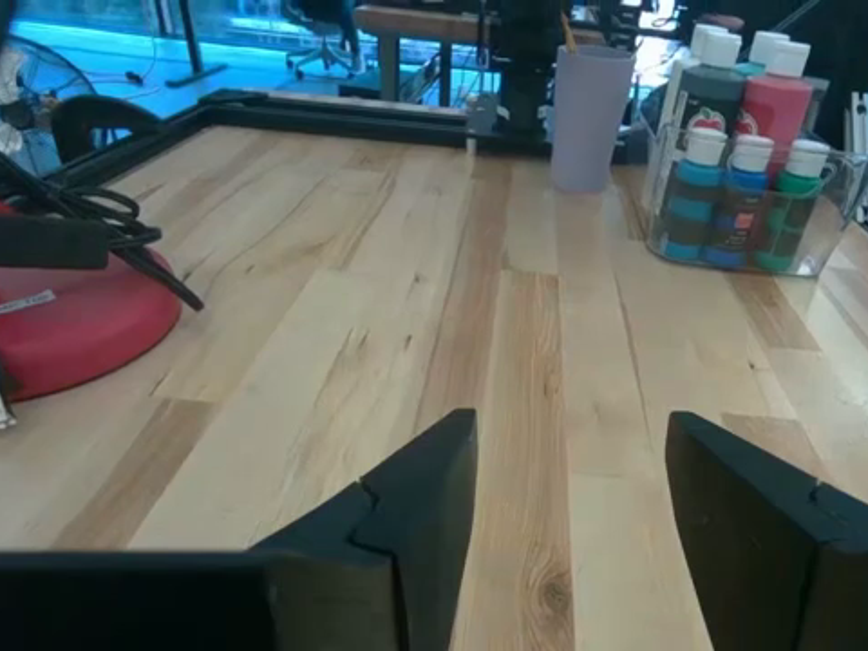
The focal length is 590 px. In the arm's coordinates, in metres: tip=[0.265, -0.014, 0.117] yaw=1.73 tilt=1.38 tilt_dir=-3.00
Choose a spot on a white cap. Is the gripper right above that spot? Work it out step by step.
White cap: at (791, 53)
Where the gripper would land: below the image
Offset right in the image ≈ 0.188 m
Offset up in the image ≈ 0.391 m
Image right, in the arm's axes = (cos(yaw), sin(yaw)) = (cos(1.73), sin(1.73)) = (-0.159, 0.987)
Image up, in the arm's axes = (-sin(yaw), cos(yaw)) = (-0.987, -0.159)
Move = offset right × image right + offset up × image up = 0.188 × (-0.159, 0.987) + 0.391 × (-0.987, -0.159) = (-0.416, 0.123) m
Goal = tip + move = (0.265, -0.014) + (-0.416, 0.123) = (-0.151, 0.109) m
Length of the move = √((-0.416)² + 0.123²) = 0.434 m
Lined up (within 0.02 m)? 0.434 ≥ 0.02, so no
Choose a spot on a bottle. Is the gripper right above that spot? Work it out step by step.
Bottle: at (798, 181)
Where the gripper would land: below the image
Offset right in the image ≈ 0.206 m
Offset up in the image ≈ 0.354 m
Image right, in the arm's axes = (cos(yaw), sin(yaw)) = (cos(1.73), sin(1.73)) = (-0.159, 0.987)
Image up, in the arm's axes = (-sin(yaw), cos(yaw)) = (-0.987, -0.159)
Move = offset right × image right + offset up × image up = 0.206 × (-0.159, 0.987) + 0.354 × (-0.987, -0.159) = (-0.382, 0.147) m
Goal = tip + move = (0.265, -0.014) + (-0.382, 0.147) = (-0.117, 0.133) m
Length of the move = √((-0.382)² + 0.147²) = 0.409 m
Lined up (within 0.02 m)? 0.409 ≥ 0.02, so no
